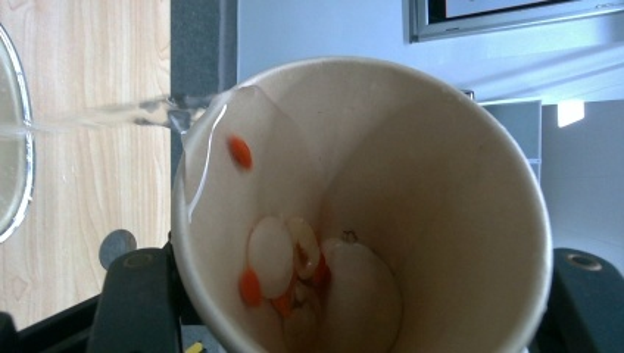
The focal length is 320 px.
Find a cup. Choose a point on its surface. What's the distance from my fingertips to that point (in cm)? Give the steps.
Where the fingertips would meet: pixel (336, 195), depth ≈ 11.2 cm
Cup: pixel (386, 159), depth ≈ 11.5 cm
Forward = object depth - fingertip depth = 11.5 - 11.2 = 0.3 cm
Right of the fingertips ≈ 1.8 cm
Down from the fingertips ≈ -1.3 cm
Distance = sqrt(forward^2 + right^2 + down^2) = sqrt(0.3^2 + 1.8^2 + (-1.3)^2) = 2.2 cm
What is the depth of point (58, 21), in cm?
31.5
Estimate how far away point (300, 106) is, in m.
0.095
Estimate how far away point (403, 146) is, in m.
0.105
